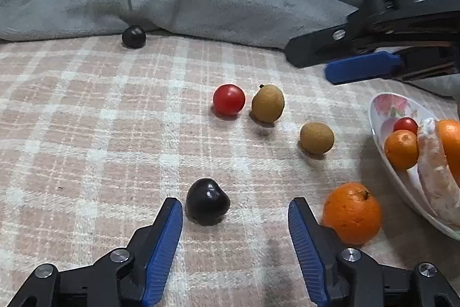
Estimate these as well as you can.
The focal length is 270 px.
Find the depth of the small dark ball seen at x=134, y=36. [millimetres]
I'd estimate 236 millimetres.
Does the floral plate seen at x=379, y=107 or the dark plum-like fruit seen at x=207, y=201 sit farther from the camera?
The floral plate is more distant.
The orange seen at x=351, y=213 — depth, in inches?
It's 5.6 inches away.
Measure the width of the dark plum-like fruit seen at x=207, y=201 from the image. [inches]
Around 0.9 inches across.
